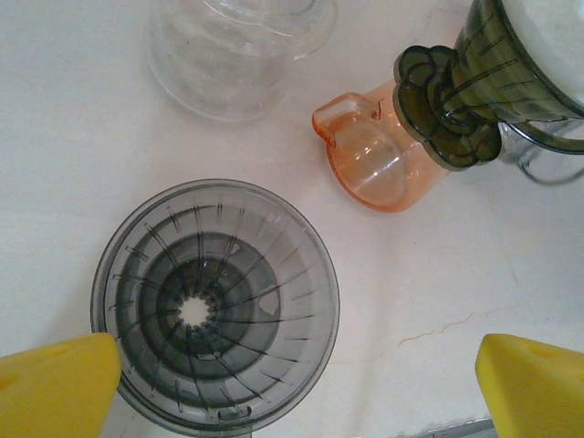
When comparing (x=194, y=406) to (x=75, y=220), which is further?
(x=75, y=220)

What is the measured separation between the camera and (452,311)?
31.1 cm

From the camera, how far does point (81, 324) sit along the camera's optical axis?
0.192 m

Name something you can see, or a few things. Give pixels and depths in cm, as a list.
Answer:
- grey dripper [214,306]: 22.3 cm
- dark green dripper [474,82]: 19.4 cm

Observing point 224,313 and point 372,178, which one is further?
point 372,178

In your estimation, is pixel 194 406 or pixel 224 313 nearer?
pixel 194 406

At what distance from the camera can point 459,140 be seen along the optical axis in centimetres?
23.8

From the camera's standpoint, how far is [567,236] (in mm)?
427

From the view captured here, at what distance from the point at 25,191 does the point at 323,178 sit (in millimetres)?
200

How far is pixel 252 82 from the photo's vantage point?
11.49 inches

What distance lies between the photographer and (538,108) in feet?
0.578

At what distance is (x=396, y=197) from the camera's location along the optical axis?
0.305 m

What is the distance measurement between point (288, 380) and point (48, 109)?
212mm

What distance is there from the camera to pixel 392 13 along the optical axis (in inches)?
16.26

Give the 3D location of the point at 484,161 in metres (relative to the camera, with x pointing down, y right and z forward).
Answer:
(-0.039, 0.131, 0.243)

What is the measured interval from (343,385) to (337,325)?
101 mm

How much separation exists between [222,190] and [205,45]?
17.2cm

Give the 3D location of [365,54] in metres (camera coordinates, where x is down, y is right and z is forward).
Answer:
(-0.169, 0.075, 0.367)
